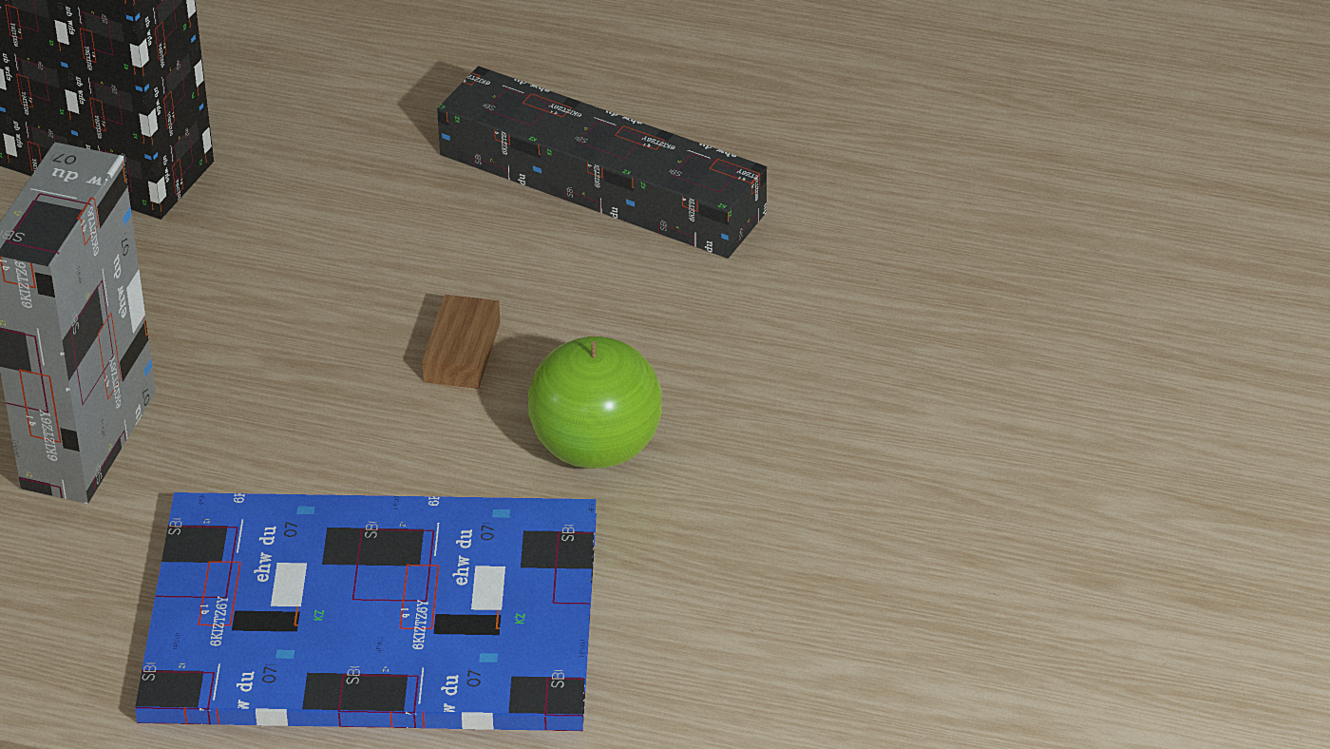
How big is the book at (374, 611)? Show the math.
Physical span ≈ 22.8 cm
Edge pixels: (153, 607), (589, 615)
Span in the image = √((589 − 153)² + (615 − 607)²) = 436 px
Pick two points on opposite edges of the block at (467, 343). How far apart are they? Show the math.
Physical span ≈ 3.6 cm
Edge pixels: (432, 332), (490, 350)
Span in the image = √((490 − 432)² + (350 − 332)²) = 61 px
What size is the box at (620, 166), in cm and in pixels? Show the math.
Physical span ≈ 20.3 cm
Edge pixels: (443, 103), (761, 217)
Span in the image = √((761 − 443)² + (217 − 103)²) = 338 px
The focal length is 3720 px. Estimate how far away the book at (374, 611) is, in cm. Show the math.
Depth = focal length × physical span / span in the image = 3720 × 22.8 / 436 = 194.5 cm
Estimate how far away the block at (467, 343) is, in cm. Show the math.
Depth = focal length × physical span / span in the image = 3720 × 3.6 / 61 = 219.5 cm
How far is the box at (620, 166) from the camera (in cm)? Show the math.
Depth = focal length × physical span / span in the image = 3720 × 20.3 / 338 = 223.4 cm
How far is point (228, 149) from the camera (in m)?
2.240
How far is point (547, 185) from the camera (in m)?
2.202
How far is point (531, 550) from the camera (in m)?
1.974
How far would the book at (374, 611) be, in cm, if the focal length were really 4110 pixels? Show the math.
Depth = focal length × physical span / span in the image = 4110 × 22.8 / 436 = 214.9 cm
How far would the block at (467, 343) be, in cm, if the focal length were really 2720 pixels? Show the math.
Depth = focal length × physical span / span in the image = 2720 × 3.6 / 61 = 160.5 cm
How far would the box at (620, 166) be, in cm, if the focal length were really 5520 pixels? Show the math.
Depth = focal length × physical span / span in the image = 5520 × 20.3 / 338 = 331.5 cm
